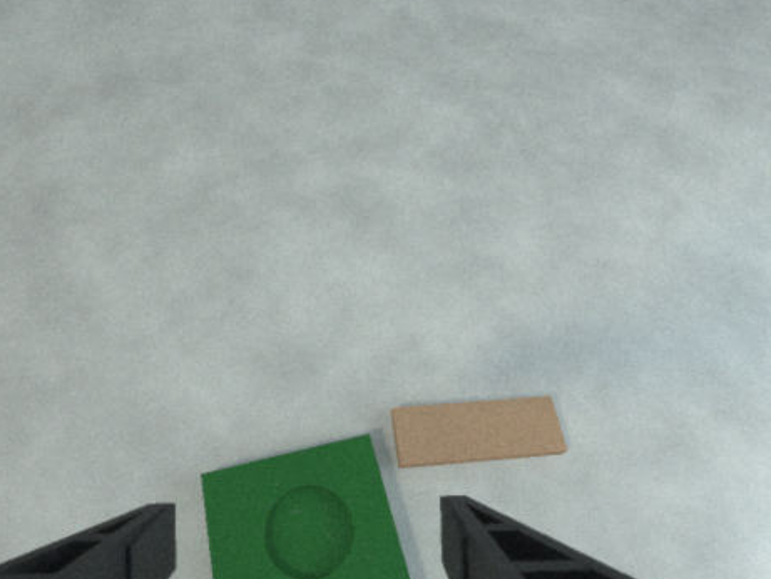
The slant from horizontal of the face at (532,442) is 0 degrees.
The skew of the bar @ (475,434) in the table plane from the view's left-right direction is 7 degrees.
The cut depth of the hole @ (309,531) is 5 mm.
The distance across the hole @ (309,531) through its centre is 46 mm.
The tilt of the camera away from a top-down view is 34 degrees.
